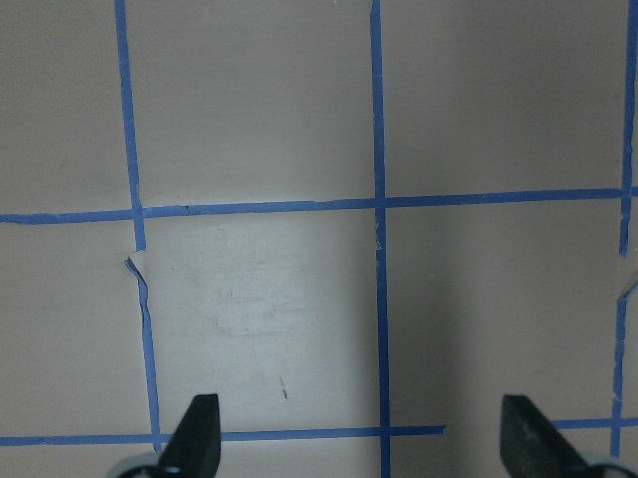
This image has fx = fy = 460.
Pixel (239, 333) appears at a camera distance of 47.5 cm.
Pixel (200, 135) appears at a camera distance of 45.1 cm.
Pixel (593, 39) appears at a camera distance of 43.3 cm.
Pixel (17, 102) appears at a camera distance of 44.9 cm.
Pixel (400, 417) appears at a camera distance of 48.3 cm.
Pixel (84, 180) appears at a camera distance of 45.8 cm.
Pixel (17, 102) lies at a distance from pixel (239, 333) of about 31.5 cm.
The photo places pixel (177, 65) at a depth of 44.3 cm.
